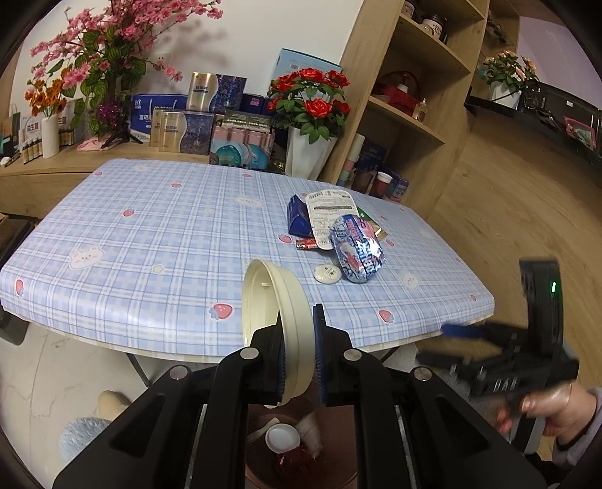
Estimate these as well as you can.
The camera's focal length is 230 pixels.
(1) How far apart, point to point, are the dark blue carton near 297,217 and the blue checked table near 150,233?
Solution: ~28 centimetres
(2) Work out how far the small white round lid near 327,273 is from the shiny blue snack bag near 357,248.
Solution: ~8 centimetres
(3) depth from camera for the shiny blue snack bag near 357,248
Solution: ~41 centimetres
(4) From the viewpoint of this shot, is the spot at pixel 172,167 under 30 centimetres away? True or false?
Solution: false
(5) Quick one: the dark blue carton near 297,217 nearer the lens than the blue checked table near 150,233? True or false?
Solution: false
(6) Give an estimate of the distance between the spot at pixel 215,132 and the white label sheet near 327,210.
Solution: ~46 centimetres
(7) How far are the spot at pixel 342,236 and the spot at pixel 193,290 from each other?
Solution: ~26 centimetres
